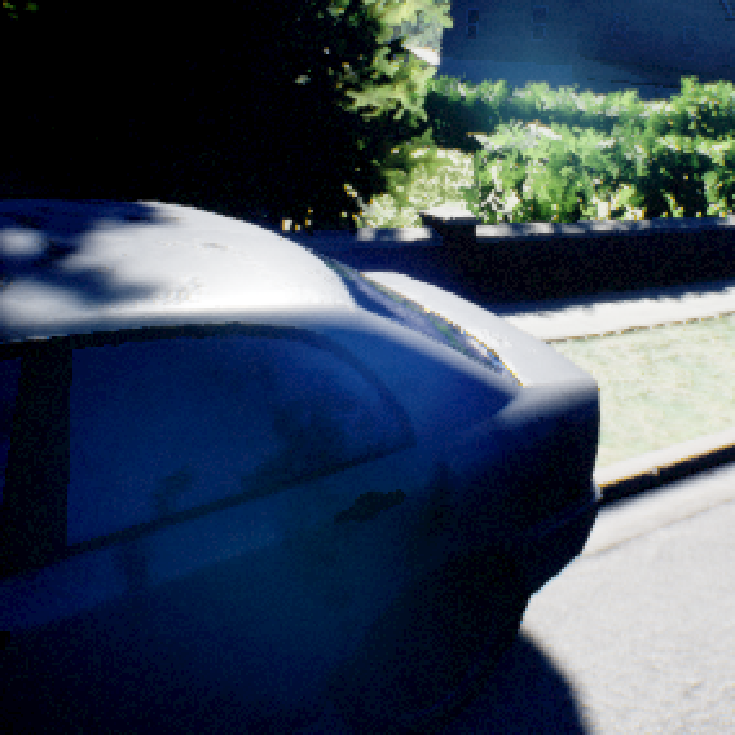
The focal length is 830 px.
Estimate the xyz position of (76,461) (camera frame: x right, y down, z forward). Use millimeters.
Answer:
(-698, 207, 2240)

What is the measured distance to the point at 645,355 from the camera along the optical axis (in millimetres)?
7011

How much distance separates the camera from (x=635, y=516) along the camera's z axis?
470cm

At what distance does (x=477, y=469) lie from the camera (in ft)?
9.49

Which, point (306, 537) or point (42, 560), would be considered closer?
point (42, 560)

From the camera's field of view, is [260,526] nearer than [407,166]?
Yes

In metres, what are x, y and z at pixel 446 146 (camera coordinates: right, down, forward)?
(2.84, -7.90, 28.52)

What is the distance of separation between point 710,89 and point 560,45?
610 inches

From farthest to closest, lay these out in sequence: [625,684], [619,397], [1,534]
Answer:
[619,397]
[625,684]
[1,534]

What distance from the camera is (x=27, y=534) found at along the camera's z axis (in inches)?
85.9

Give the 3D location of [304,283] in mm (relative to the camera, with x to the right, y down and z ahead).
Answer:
(-194, -286, 2731)

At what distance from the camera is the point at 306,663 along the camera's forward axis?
273 centimetres

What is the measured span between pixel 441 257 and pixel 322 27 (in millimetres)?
2576

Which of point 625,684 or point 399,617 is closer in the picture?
point 399,617

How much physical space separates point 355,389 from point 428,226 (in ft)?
18.4

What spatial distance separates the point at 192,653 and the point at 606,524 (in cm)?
280

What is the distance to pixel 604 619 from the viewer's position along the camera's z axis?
384cm

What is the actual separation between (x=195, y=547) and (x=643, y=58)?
1512 inches

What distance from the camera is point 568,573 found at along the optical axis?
417 centimetres

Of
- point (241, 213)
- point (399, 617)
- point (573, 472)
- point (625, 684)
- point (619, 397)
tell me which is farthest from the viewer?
point (241, 213)

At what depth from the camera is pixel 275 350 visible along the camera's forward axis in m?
2.51

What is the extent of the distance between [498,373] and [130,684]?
1.48 meters

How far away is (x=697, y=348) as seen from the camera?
7.30 metres
